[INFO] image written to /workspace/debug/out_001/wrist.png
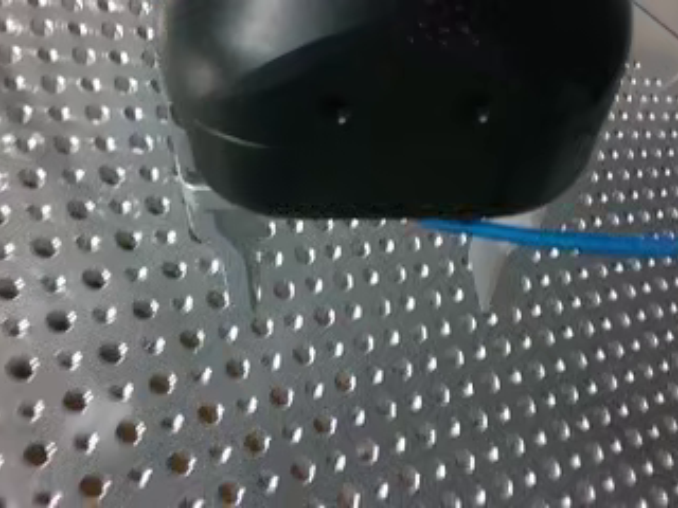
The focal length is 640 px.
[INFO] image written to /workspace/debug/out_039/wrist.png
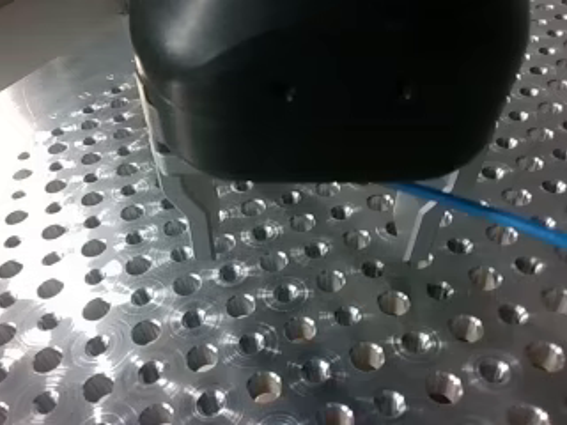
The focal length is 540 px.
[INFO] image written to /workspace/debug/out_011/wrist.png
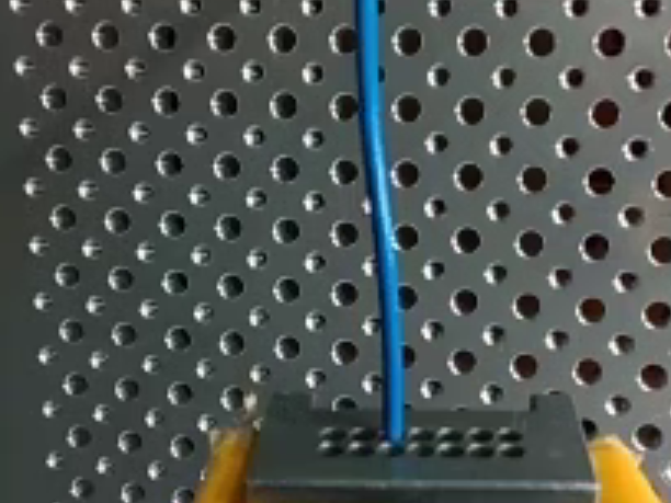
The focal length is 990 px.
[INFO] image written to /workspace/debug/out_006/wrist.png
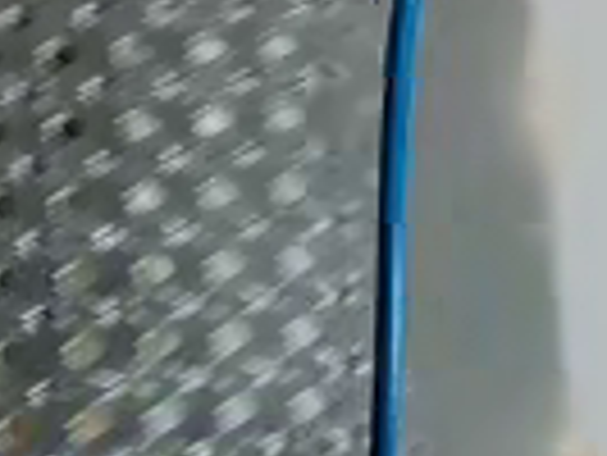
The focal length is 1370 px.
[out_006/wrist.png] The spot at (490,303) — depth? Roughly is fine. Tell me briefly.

About 382 mm from the camera.

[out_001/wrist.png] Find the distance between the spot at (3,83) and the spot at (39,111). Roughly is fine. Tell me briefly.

approx 17 mm

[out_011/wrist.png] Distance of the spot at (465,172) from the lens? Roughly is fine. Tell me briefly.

Around 311 mm.

